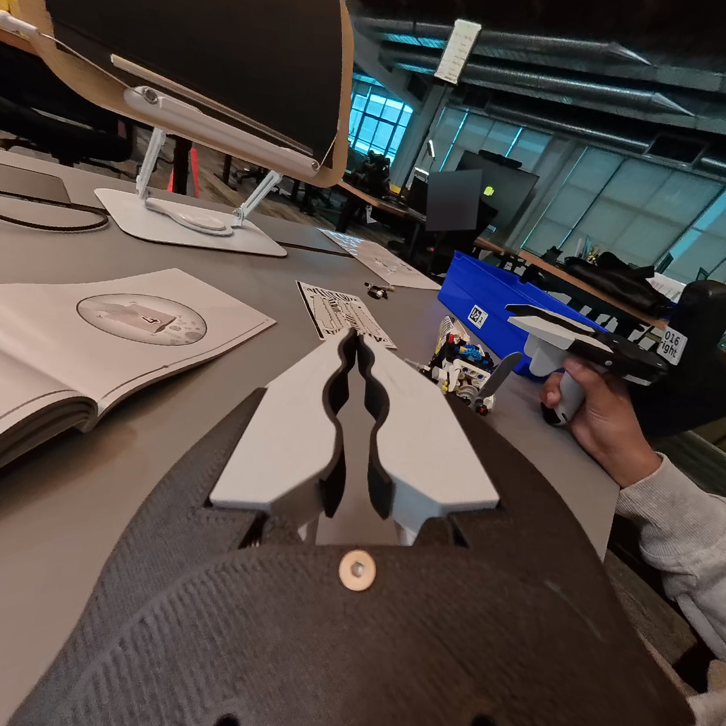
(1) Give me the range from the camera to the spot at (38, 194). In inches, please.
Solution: Around 13.7 inches.
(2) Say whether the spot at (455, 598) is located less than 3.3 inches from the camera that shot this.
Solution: Yes.
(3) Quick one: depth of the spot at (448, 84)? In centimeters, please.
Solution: Around 230.6 centimeters.
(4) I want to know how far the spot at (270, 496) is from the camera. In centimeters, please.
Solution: Around 6.5 centimeters.
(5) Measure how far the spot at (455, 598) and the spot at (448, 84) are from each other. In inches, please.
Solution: Around 125.1 inches.
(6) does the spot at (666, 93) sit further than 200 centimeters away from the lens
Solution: Yes.
